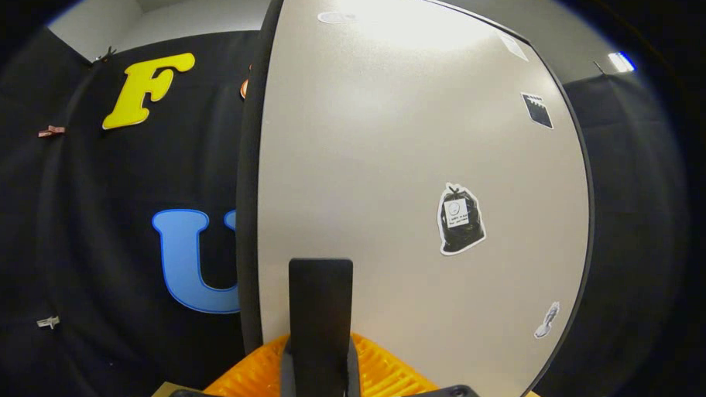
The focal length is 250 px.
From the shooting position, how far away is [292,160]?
15.0 cm

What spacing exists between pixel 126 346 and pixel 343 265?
2.832 feet

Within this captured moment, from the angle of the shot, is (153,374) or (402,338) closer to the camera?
(402,338)

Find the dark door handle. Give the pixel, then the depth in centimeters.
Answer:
(320, 310), 10.7 centimeters

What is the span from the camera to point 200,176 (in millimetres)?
558

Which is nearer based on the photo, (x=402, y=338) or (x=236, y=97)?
(x=402, y=338)

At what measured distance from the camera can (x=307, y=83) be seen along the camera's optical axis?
159mm

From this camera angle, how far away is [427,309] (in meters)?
0.154

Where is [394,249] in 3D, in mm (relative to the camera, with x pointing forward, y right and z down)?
(155, 27, 36)

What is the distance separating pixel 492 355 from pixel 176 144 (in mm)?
783

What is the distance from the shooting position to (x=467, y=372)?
0.154 meters

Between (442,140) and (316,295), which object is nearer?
(316,295)

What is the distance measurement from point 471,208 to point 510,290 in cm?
9.1

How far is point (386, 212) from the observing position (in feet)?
0.515

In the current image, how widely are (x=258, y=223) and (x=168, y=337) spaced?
2.248 ft

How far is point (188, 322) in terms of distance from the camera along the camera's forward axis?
19.16 inches

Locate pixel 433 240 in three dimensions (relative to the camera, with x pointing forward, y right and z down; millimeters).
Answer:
(160, 53, 30)

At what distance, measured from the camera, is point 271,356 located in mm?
98
